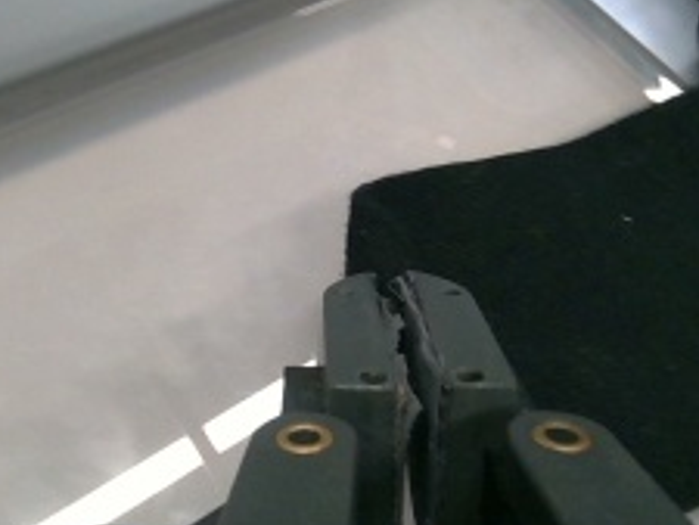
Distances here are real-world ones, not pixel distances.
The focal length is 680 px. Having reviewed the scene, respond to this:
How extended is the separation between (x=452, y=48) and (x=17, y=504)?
151 mm

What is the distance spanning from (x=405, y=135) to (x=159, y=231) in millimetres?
65

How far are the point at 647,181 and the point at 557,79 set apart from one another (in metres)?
0.04

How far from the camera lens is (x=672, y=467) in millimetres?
124

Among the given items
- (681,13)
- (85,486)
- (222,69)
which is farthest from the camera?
(681,13)

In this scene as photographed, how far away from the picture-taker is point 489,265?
0.14 metres

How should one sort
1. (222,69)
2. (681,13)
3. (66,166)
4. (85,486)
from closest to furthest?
(85,486) → (66,166) → (222,69) → (681,13)

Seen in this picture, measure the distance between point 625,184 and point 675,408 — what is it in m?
0.06

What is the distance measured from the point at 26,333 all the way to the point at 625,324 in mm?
121

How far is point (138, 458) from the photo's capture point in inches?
4.70

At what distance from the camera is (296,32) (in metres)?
0.18

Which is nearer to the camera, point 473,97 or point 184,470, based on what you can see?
point 184,470

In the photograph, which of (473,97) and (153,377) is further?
(473,97)

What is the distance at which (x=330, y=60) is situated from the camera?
0.585ft

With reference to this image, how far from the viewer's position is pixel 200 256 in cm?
14.3

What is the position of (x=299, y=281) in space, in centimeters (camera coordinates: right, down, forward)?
(-1.1, 0.4, 14.3)

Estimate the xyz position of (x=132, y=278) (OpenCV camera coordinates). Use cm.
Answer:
(-4.5, 0.3, 13.8)

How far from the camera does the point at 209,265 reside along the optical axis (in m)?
0.14

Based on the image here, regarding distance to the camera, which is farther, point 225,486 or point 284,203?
point 284,203

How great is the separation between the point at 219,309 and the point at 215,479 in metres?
0.04

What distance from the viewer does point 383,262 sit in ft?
0.45

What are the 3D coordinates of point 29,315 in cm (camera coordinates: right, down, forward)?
(-6.3, 1.0, 13.0)

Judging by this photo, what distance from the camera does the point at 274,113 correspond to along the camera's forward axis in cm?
16.6
